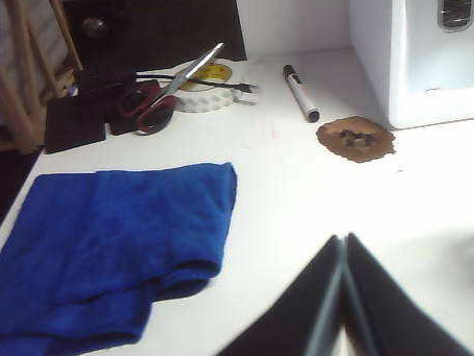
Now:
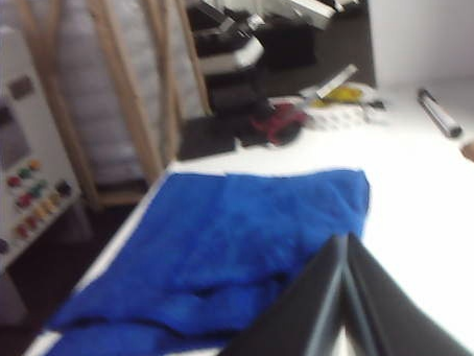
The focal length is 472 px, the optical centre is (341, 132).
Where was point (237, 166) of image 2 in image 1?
[107, 159]
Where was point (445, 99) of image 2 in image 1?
[307, 78]
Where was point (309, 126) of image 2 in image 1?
[178, 110]
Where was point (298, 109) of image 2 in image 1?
[165, 92]
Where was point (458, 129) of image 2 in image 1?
[316, 113]
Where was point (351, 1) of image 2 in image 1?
out of view
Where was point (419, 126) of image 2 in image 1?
[283, 107]
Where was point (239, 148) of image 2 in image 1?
[108, 136]
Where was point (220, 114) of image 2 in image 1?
[85, 99]
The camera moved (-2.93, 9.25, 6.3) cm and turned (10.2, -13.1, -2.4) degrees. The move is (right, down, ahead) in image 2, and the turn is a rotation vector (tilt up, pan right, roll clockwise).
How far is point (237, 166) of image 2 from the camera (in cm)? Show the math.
In image 1: (107, 159)
Lens distortion: small
Corrected for the turn = (107, 159) rotated by (-10.2, 13.1, 2.4) degrees = (224, 232)
Parallax in y = 232 - 166 = 66 px
Pixels from centre = 232 - 132 = 100 px
Depth = (focal length × move down - pixels from centre × move ahead) / parallax = (472 × 9.25 - 100 × 6.3) / 66 = (4366 - 630) / 66 = 3736 / 66 = 56.6 cm
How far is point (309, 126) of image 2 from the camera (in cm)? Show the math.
In image 1: (178, 110)
Lens distortion: small
Corrected for the turn = (178, 110) rotated by (-10.2, 13.1, 2.4) degrees = (291, 189)
Parallax in y = 189 - 126 = 63 px
Pixels from centre = 189 - 132 = 57 px
Depth = (focal length × move down - pixels from centre × move ahead) / parallax = (472 × 9.25 - 57 × 6.3) / 63 = (4366 - 359.1) / 63 = 4006.9 / 63 = 63.6 cm
